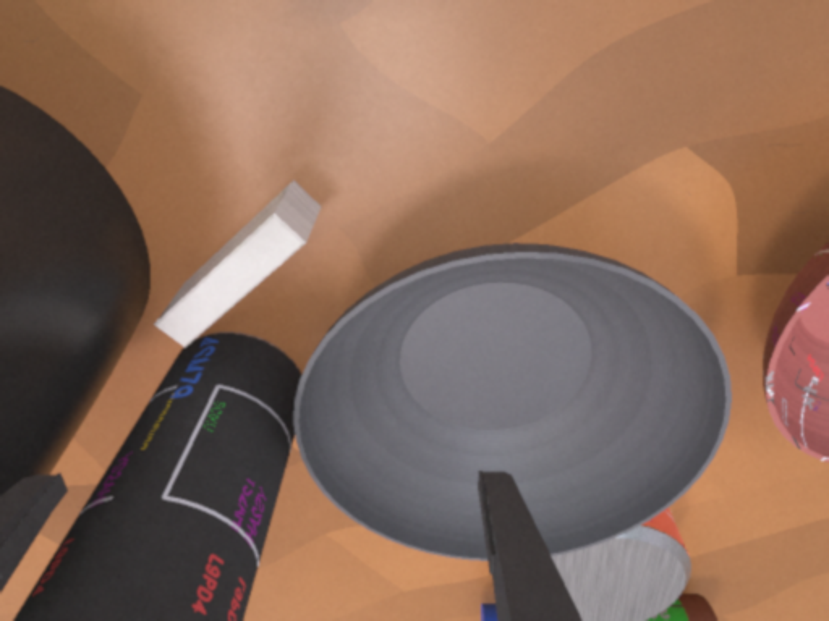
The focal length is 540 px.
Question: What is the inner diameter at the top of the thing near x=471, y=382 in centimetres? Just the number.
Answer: 13.4

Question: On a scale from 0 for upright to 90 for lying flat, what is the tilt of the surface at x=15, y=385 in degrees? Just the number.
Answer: 2

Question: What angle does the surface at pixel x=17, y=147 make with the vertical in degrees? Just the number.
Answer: 6

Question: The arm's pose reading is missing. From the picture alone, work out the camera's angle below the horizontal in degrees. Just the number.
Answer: 56

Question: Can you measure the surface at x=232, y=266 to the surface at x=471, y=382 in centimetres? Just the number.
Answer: 10.2

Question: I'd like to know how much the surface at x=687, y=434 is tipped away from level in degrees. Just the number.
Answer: 65

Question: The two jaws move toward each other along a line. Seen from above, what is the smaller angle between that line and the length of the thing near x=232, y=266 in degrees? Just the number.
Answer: 41

